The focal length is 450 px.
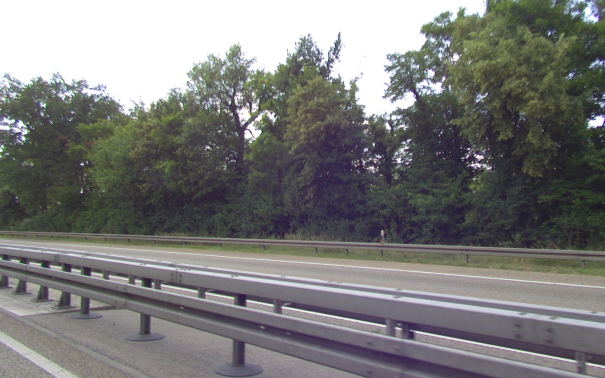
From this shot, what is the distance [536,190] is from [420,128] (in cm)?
656

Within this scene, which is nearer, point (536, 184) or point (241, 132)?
point (536, 184)

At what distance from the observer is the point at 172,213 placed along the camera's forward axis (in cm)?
3720

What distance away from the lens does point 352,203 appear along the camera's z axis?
955 inches

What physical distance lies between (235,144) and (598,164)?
25.4m

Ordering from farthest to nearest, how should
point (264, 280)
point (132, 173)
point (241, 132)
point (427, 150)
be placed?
point (132, 173)
point (241, 132)
point (427, 150)
point (264, 280)

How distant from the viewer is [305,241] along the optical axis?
25.7m

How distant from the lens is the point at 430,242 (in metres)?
21.0

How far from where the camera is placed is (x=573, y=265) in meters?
14.8

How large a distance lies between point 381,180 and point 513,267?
35.1 ft

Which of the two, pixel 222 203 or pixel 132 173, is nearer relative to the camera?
pixel 222 203

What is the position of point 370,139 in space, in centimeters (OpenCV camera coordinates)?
(386, -274, 2517)

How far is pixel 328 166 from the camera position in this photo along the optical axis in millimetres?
24077

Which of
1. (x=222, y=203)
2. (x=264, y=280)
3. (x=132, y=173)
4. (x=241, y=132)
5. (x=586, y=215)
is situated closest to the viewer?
(x=264, y=280)

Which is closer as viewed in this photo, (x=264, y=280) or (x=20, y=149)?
(x=264, y=280)

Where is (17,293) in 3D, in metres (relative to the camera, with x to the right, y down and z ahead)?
(-6.24, 2.25, 9.97)

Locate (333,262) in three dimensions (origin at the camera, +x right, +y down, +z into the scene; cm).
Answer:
(140, 321, 1978)

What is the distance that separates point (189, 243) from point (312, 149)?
11.3 m

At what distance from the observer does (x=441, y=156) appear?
23810mm

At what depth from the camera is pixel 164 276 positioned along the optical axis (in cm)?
938

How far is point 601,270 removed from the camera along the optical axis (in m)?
14.2

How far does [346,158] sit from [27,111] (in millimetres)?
40153

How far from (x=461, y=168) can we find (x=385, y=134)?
628cm
